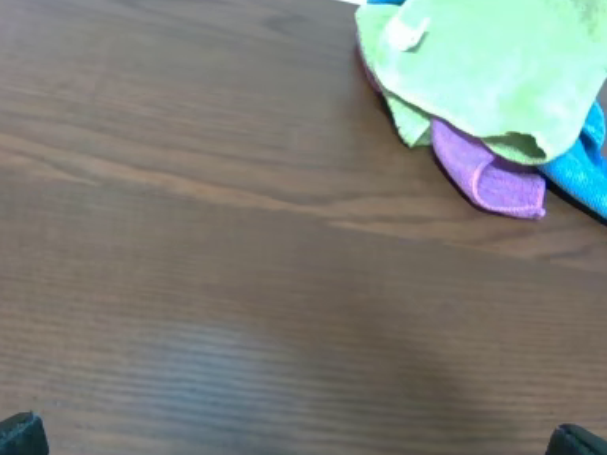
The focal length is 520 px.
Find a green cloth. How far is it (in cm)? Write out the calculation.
Location: (506, 68)
Edge pixels: (377, 78), (606, 78)
Size in pixels = 606 - 377 = 229 px
True size ≈ 16.9 cm
Distance from the camera = focal length · true size / size in pixels = 520 · 16.9 / 229 = 38.4 cm
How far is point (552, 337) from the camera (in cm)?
29.4
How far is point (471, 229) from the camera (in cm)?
34.2
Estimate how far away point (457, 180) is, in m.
0.35
